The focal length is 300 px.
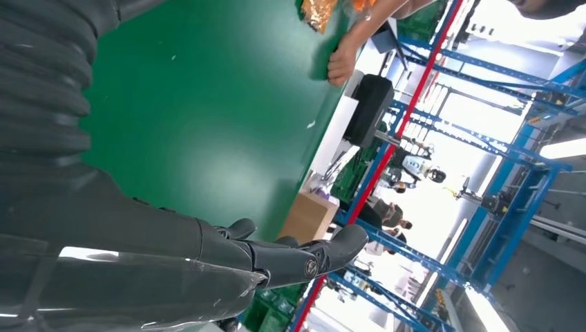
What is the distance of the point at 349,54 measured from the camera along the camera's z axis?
0.680 meters

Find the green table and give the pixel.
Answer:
(208, 117)
